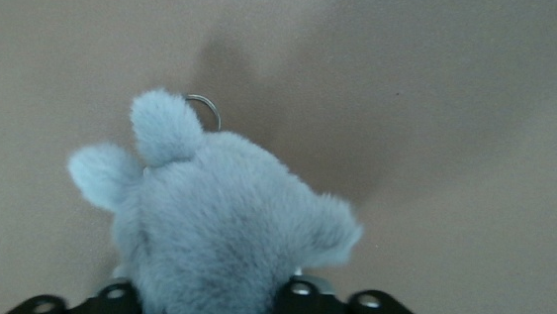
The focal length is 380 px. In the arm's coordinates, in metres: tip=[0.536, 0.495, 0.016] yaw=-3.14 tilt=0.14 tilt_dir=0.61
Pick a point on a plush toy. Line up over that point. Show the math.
Plush toy: pixel (215, 225)
Going straight down, the gripper lands at: (221, 242)
Gap right in the image ~ 0.007 m
Gap up in the image ~ 0.035 m
Image right, in the arm's axes = (cos(yaw), sin(yaw)) = (cos(-3.14), sin(-3.14)) = (-1.000, -0.002)
Image up, in the arm's axes = (-sin(yaw), cos(yaw)) = (0.002, -1.000)
Move = gap right * image right + gap up * image up = 0.007 * (-1.000, -0.002) + 0.035 * (0.002, -1.000) = (-0.007, -0.035) m
New position = tip + move = (0.536, 0.495) + (-0.007, -0.035) = (0.529, 0.460) m
Distance to move = sqrt((-0.007)**2 + (-0.035)**2) = 0.036 m
Lined up before moving (within 0.02 m)? 0.036 >= 0.02, so no
